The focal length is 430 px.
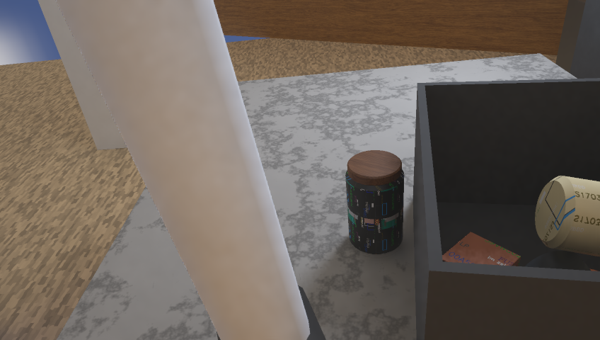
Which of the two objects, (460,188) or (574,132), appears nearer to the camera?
(574,132)

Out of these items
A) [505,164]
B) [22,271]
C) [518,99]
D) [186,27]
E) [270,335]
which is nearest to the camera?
[186,27]

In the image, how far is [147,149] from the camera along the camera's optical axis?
10.13 inches

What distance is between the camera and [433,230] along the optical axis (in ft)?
1.244

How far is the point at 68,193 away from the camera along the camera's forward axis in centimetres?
247.9

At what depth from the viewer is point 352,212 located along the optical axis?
0.650 metres

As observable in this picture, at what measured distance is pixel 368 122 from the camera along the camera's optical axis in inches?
41.88

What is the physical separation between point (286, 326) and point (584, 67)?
135.5cm

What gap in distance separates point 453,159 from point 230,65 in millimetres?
536

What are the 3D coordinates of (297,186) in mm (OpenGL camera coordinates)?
(-5, -33, -858)

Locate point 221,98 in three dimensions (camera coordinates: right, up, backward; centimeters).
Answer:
(-4.6, 4.2, -25.8)

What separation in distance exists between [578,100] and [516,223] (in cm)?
20.5

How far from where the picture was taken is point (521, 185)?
71.5cm

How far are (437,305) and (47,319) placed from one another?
1.782 metres

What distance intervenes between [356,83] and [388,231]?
28.92 inches

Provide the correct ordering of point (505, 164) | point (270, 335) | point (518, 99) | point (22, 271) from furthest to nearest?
point (22, 271) > point (505, 164) > point (518, 99) > point (270, 335)

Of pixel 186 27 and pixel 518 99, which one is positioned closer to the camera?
pixel 186 27

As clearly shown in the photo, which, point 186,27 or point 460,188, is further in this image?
point 460,188

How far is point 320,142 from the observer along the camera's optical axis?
100.3 cm

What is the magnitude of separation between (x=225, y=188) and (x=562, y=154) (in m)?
0.602

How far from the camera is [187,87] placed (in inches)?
9.45

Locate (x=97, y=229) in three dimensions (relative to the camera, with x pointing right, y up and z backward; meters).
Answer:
(-0.998, -0.295, -2.147)

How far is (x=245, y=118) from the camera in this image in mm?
286
